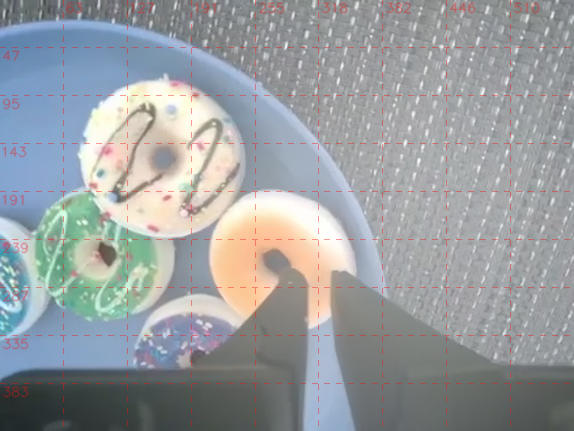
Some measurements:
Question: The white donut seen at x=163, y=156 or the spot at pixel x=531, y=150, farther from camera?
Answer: the spot at pixel x=531, y=150

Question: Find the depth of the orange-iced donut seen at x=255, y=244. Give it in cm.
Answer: 11.6 centimeters

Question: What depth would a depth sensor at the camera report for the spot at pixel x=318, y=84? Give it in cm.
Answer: 13.8 centimeters

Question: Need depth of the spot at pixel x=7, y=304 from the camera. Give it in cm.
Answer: 13.3 centimeters

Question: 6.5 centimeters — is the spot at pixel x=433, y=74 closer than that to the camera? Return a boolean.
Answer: false

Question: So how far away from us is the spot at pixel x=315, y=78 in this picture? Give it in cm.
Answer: 13.8 centimeters

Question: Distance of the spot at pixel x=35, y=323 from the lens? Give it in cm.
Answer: 14.2 centimeters

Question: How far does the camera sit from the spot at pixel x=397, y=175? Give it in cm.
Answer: 14.1 centimeters

